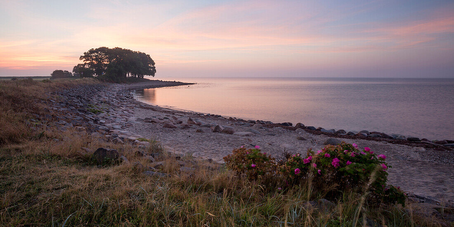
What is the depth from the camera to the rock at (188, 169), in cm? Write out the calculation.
Edges: (179, 168), (195, 170)
Physical size parallel to the image plane ≈ 34.9 cm
Size in pixels = √((195 - 179)² + (170 - 168)²) = 16 px
Focal length ≈ 220 px
Depth = focal length · physical size / size in pixels = 220 · 34.9 / 16 = 479.9 cm
